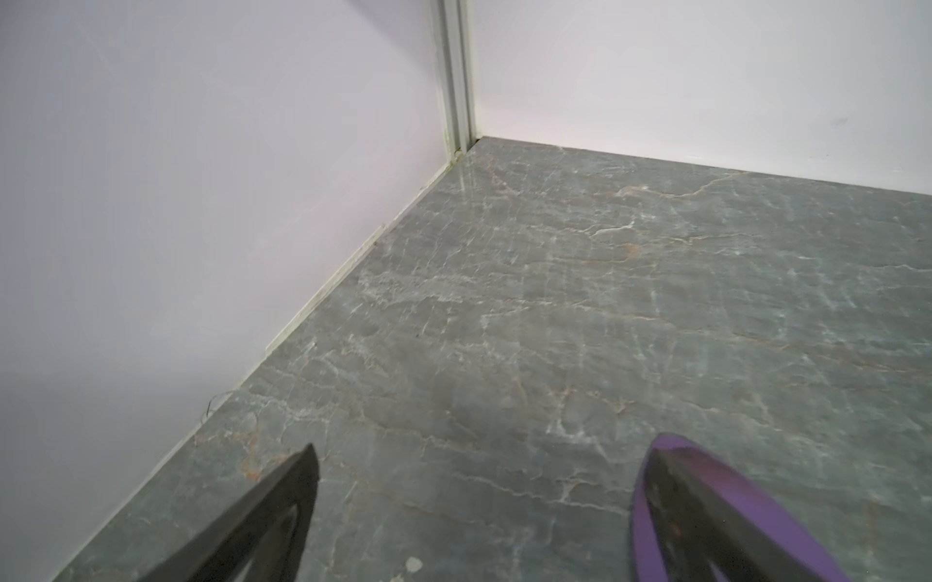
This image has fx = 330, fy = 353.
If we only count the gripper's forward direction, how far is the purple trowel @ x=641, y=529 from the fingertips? 2.3 cm.
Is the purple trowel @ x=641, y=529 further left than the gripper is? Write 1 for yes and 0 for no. 0
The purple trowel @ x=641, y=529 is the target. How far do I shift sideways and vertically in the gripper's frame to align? Right: 7.7 cm / down: 7.0 cm.
